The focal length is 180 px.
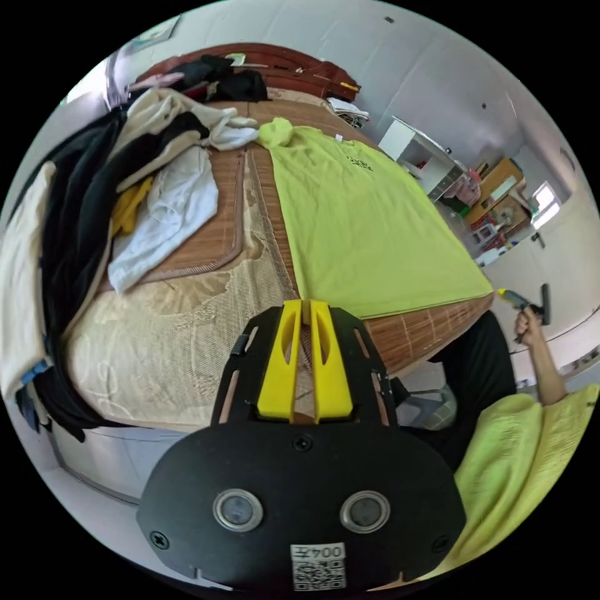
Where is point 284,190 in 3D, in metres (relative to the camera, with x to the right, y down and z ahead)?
(-0.036, -0.228, 0.308)

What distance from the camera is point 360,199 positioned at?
38.8 cm

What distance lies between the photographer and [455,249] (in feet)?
1.471

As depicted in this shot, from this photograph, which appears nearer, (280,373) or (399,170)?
(280,373)

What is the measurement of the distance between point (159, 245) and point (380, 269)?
1.203ft

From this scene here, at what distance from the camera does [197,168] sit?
257 mm

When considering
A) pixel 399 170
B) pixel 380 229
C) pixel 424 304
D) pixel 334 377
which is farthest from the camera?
pixel 399 170

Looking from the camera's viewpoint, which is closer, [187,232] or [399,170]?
[187,232]

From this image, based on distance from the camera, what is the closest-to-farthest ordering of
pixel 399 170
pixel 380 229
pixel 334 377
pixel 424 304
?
pixel 334 377 → pixel 424 304 → pixel 380 229 → pixel 399 170

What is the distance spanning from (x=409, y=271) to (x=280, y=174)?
345 millimetres

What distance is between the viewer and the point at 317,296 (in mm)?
230

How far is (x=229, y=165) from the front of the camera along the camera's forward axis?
1.060 ft

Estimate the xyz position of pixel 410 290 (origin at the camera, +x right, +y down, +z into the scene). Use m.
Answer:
(0.194, -0.027, 0.284)

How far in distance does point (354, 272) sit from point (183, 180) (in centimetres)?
36.5

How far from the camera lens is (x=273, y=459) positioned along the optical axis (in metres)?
0.041

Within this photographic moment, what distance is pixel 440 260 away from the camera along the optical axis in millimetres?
380

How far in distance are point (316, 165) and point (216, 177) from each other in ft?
0.905

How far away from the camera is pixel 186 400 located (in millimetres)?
141

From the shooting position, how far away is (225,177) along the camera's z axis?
0.997 feet

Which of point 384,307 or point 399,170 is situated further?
point 399,170

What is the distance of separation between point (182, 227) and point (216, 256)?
0.089 m

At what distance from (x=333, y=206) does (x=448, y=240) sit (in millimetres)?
454

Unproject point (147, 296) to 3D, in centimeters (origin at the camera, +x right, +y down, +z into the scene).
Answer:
(-19.5, -1.2, 17.0)
